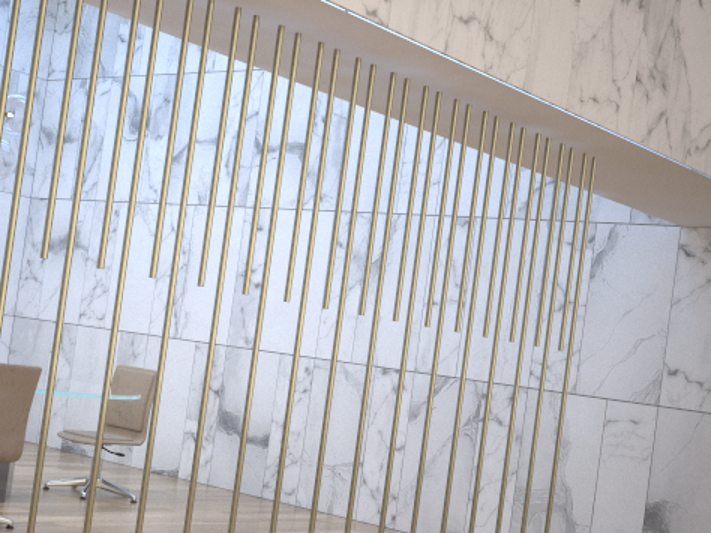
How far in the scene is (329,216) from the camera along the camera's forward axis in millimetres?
11326

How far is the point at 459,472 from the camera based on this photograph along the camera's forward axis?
10257 mm

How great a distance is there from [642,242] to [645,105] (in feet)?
10.3

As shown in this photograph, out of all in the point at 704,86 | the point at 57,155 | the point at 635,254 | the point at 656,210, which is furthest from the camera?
the point at 635,254

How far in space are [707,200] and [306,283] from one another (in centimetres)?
388

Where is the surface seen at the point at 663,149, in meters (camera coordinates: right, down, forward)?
(1.51, -0.58, 6.83)

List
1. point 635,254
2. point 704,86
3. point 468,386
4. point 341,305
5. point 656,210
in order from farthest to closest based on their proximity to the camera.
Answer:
point 468,386 > point 635,254 > point 656,210 > point 704,86 > point 341,305

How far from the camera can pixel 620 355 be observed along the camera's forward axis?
31.6ft

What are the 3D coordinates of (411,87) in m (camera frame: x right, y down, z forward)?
(0.24, -0.78, 5.92)

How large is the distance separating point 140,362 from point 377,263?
2.79 m

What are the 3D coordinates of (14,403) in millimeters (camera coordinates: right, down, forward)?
(-1973, 791, 7534)

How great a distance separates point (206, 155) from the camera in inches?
483

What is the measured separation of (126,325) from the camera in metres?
12.6

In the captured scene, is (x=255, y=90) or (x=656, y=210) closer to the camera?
(x=656, y=210)

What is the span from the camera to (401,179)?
35.9ft

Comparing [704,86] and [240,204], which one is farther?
[240,204]

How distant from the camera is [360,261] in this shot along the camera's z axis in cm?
1107

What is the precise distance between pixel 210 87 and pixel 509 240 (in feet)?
21.7

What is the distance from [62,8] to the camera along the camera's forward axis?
45.2 ft

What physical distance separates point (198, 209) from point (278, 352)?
1675 mm

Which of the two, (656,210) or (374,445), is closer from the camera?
(656,210)

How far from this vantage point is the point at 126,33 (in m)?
13.1

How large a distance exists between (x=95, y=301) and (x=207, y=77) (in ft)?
8.07
